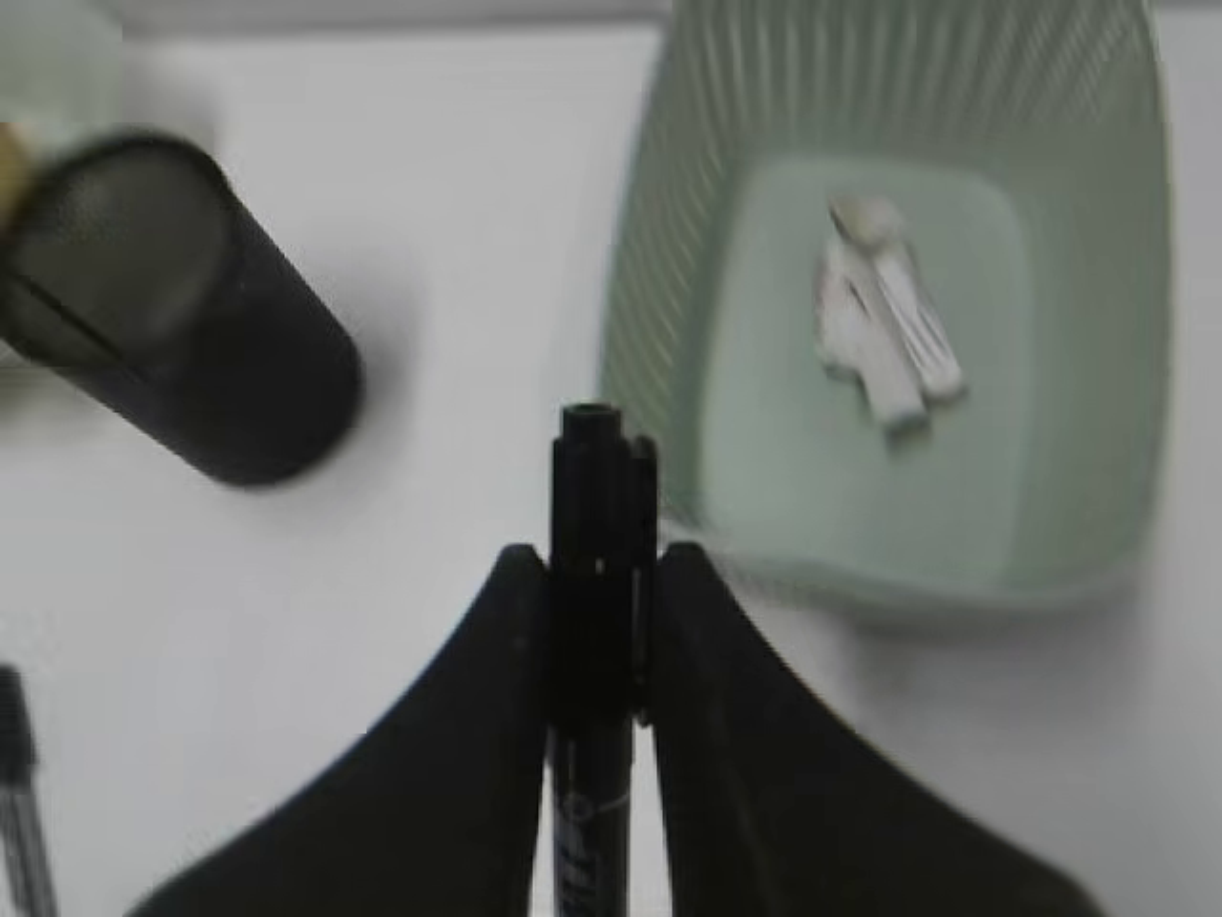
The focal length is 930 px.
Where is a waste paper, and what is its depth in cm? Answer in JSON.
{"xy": [883, 331], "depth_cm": 31.2}
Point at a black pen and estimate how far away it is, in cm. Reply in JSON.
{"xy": [594, 633], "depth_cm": 11.3}
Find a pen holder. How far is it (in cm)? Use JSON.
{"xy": [174, 308], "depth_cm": 28.7}
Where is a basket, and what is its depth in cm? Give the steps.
Position in the image: (1070, 554)
Edge pixels: (608, 310), (1169, 310)
Size in pixels = 1169 - 608 = 561 px
Actual size: about 16.3 cm
Depth = focal length * actual size / size in pixels = 930 * 16.3 / 561 = 27.0 cm
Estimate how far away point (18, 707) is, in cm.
32.8
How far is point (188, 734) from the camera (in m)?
0.318
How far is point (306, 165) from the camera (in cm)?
38.7
